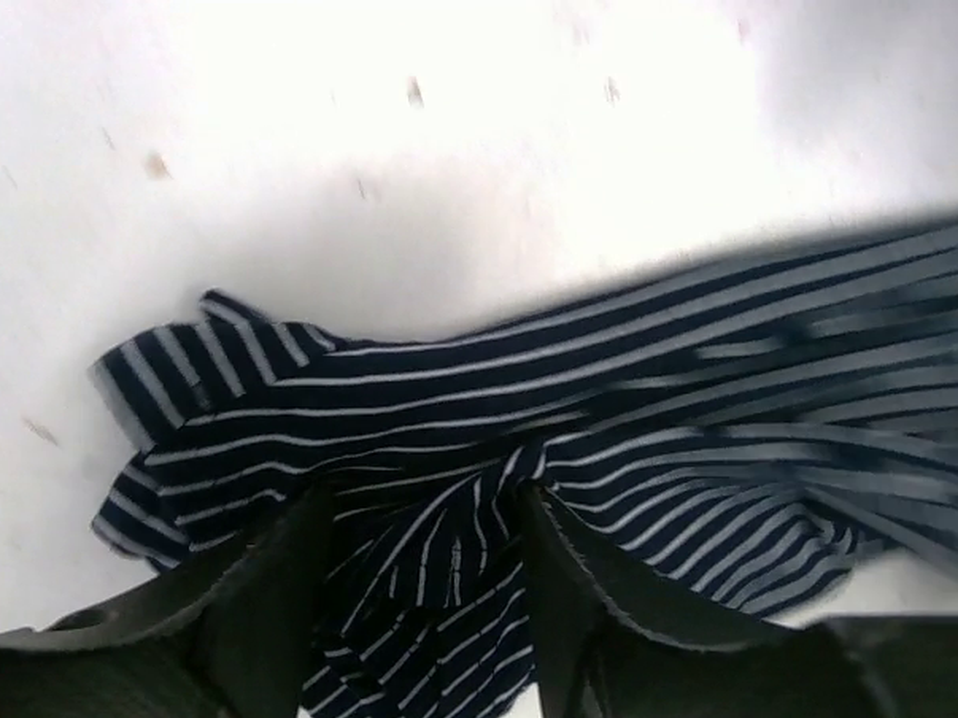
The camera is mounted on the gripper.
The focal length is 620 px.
To center on the underwear at (656, 397), the arm must translate right.
